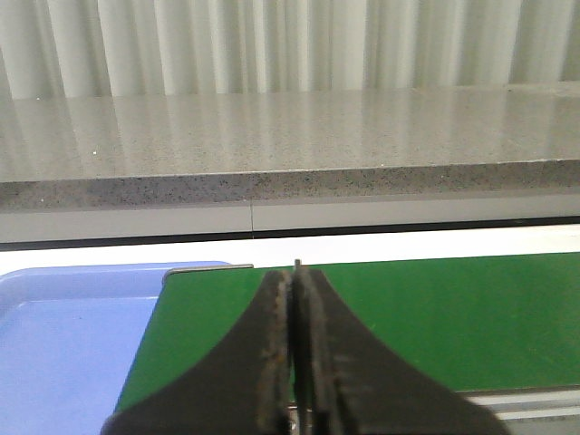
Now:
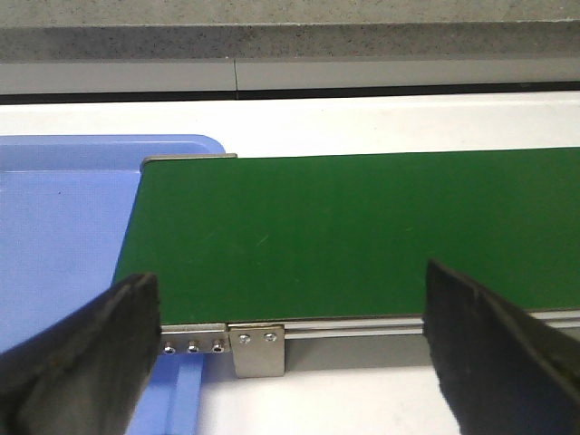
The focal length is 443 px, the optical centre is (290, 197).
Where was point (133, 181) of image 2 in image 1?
[150, 304]
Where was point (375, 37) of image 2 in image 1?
[374, 179]
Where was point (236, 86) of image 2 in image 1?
[251, 227]
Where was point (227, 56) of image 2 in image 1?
[245, 199]
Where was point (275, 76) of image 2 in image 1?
[287, 217]
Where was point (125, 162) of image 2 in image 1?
[144, 289]
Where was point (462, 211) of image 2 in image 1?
[473, 304]
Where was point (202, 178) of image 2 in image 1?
[219, 284]
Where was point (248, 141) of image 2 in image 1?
hidden
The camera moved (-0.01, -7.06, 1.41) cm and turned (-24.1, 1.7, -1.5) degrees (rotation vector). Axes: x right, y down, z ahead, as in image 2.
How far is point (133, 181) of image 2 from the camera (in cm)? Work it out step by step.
Match in image 1: (150, 304)
Lens distortion: small
Without the rotation = (150, 304) rotated by (24.1, -1.7, 1.5) degrees = (136, 111)
Parallax in y = 111 - 181 = -70 px
Pixels from centre = 111 - 197 = -86 px
Depth = (focal length * move down - pixels from centre * move ahead) / parallax = (443 * (-7.06) - (-86) * 1.41) / (-70) = (-3127.58 - (-121.26)) / (-70) = -3006.32 / (-70) = 42.9 cm
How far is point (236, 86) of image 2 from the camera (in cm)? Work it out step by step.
Match in image 1: (251, 227)
Lens distortion: small
Without the rotation = (251, 227) rotated by (24.1, -1.7, 1.5) degrees = (236, 32)
Parallax in y = 32 - 86 = -54 px
Pixels from centre = 32 - 197 = -165 px
Depth = (focal length * move down - pixels from centre * move ahead) / parallax = (443 * (-7.06) - (-165) * 1.41) / (-54) = (-3127.58 - (-232.65)) / (-54) = -2894.93 / (-54) = 53.6 cm
